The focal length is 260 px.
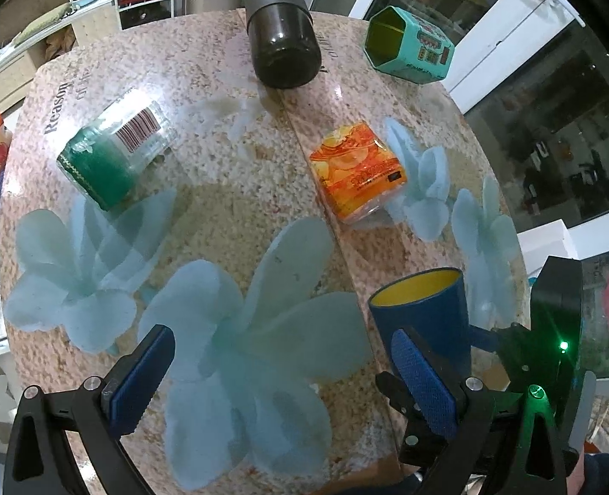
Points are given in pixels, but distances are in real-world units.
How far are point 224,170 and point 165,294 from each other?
110mm

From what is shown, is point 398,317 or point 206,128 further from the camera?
point 206,128

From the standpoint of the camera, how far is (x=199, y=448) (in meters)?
0.145

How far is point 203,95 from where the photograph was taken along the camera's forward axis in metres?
0.213

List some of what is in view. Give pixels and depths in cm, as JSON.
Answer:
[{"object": "green jar", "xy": [116, 157], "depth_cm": 12.8}, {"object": "black container", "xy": [282, 47], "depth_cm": 18.1}, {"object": "orange cup", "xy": [356, 174], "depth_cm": 16.7}]

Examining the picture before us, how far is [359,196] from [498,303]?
0.873 ft

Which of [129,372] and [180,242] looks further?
[180,242]

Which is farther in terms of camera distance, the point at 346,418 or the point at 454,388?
the point at 346,418

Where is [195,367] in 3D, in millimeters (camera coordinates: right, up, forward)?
(-77, -87, 162)

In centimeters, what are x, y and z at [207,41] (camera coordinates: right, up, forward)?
(-11.6, 26.0, 23.3)

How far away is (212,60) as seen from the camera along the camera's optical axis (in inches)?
8.93

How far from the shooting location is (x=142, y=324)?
15.7cm

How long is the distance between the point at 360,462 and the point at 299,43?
38.8 cm

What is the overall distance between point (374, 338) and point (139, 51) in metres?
0.413

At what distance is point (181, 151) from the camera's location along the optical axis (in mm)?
194

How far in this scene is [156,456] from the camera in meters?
0.131

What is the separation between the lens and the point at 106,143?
119mm

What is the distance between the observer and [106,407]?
0.049m
